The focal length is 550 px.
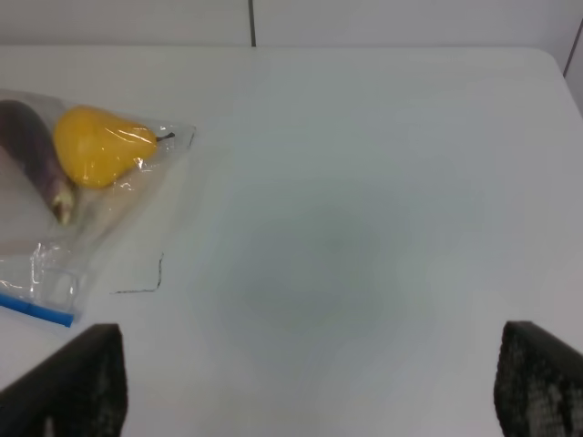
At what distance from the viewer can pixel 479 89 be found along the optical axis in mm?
631

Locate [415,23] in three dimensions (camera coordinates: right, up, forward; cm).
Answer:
(15.5, 24.4, 67.7)

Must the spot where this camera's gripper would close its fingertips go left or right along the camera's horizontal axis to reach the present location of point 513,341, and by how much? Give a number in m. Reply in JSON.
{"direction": "right", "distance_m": 0.045}

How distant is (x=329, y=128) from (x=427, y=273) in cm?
21.1

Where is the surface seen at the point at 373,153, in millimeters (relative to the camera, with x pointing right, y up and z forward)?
(87, 71, 565)

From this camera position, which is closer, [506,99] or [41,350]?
[41,350]

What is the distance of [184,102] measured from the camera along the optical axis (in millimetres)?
638

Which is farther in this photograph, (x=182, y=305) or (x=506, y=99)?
(x=506, y=99)

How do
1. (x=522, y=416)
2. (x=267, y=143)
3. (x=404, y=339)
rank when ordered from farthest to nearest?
(x=267, y=143)
(x=404, y=339)
(x=522, y=416)

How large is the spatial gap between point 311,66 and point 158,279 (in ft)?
1.145

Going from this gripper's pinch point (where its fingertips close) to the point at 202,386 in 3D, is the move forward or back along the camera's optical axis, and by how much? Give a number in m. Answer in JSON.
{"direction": "forward", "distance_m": 0.282}

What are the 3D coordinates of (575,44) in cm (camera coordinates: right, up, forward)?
(35.1, 21.9, 68.0)

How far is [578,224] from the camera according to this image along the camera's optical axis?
19.24 inches

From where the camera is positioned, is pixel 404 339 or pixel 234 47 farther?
pixel 234 47

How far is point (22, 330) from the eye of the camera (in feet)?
1.444

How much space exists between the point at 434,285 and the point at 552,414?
13.93 inches

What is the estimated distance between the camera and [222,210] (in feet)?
1.702

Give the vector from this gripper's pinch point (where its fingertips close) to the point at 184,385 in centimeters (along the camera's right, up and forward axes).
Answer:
(-8.1, -8.9, 28.3)

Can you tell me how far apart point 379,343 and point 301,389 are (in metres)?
0.069

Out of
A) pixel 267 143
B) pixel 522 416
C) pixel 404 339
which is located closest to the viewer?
pixel 522 416

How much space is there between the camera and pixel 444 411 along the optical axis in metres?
0.382

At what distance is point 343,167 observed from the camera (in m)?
0.553

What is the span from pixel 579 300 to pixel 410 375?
153 millimetres

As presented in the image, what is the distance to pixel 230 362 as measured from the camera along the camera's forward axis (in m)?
0.412

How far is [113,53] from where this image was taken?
717 mm

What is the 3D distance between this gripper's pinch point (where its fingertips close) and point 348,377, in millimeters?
295

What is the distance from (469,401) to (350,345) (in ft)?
0.298
